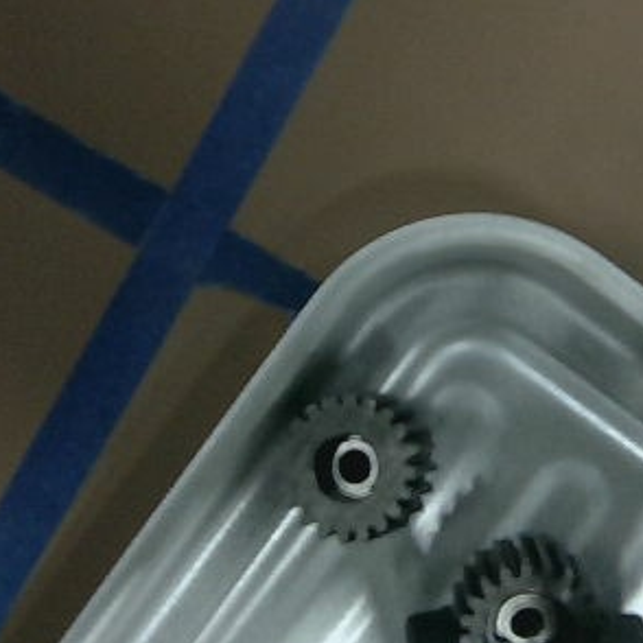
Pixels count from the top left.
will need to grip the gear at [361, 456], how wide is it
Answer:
Side to side, the width of the gear at [361, 456] is about 2.0 cm.
